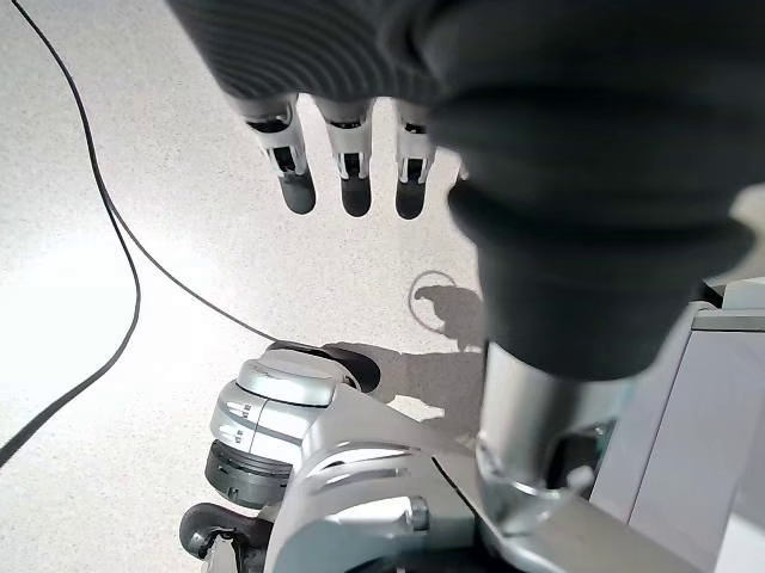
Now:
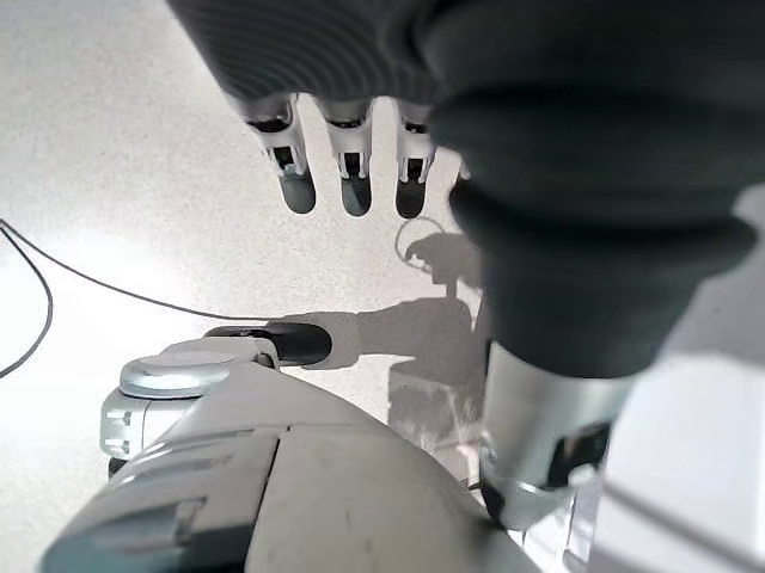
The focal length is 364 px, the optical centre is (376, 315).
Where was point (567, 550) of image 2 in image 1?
out of view
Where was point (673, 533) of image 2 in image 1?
out of view
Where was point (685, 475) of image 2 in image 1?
out of view
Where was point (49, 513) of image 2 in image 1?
[92, 488]
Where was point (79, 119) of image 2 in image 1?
[208, 141]
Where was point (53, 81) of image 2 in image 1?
[194, 106]
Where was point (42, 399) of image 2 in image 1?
[116, 377]
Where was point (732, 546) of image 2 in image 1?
out of view
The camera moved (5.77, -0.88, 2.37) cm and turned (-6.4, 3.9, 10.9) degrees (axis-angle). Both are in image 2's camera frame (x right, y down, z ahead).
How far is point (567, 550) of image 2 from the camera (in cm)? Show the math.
In image 1: out of view, so can't triangulate
Depth ~ 53.2 cm
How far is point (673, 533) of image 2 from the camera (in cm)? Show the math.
In image 1: out of view, so can't triangulate
Depth ~ 41.9 cm
